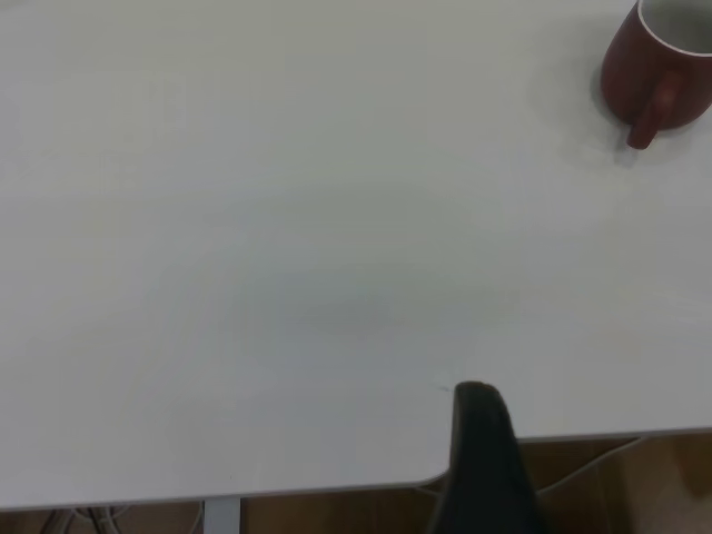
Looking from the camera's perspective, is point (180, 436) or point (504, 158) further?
point (504, 158)

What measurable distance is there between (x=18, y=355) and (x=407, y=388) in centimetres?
27.6

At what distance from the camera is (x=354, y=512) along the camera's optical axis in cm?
121.5

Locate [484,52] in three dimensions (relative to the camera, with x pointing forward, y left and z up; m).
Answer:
(0.608, -0.107, 0.197)

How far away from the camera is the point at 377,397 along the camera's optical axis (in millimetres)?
475

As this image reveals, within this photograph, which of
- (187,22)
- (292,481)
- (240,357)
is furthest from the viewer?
(187,22)

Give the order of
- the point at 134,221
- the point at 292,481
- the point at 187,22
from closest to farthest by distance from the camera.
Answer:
the point at 292,481 < the point at 134,221 < the point at 187,22

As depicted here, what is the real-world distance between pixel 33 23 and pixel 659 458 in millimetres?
1215

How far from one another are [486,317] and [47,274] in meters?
0.328

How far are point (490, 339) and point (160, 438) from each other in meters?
0.239

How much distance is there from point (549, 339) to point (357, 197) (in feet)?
0.602

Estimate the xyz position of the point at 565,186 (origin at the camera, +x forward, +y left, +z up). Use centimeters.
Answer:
(55.0, -16.2, 7.1)

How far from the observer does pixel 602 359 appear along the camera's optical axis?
488mm

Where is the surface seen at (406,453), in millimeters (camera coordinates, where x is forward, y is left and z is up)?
(459, -29, -120)

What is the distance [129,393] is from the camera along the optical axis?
1.560 ft

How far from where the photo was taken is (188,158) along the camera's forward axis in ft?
1.831

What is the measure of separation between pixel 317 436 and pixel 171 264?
17.3 centimetres

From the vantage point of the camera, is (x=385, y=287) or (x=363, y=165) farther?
(x=363, y=165)

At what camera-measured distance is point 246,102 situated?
0.583 metres

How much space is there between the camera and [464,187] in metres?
0.548

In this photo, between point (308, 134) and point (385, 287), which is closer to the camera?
point (385, 287)

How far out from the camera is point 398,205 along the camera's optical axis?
54.1 centimetres

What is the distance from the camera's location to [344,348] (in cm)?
49.0
